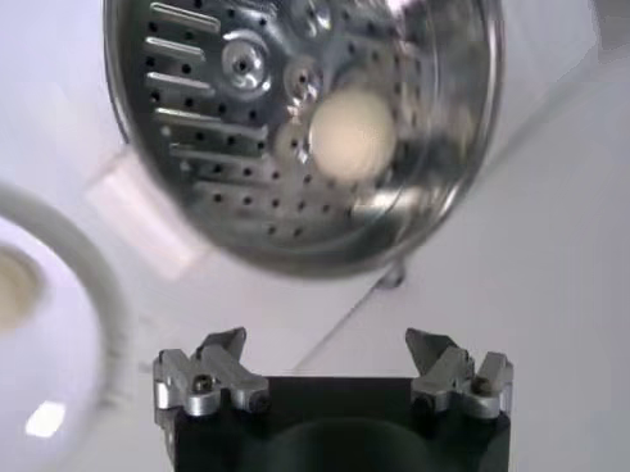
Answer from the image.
Estimate depth: the point at column 258, row 353.
52.6 centimeters
Estimate depth: the point at column 119, row 446.
46.2 centimeters
Estimate depth: the point at column 366, row 341.
58.7 centimeters
Estimate depth: the point at column 585, row 98.
59.1 centimeters
Estimate depth: the point at column 203, row 328.
49.1 centimeters
Estimate depth: the point at column 69, row 39.
39.6 centimeters
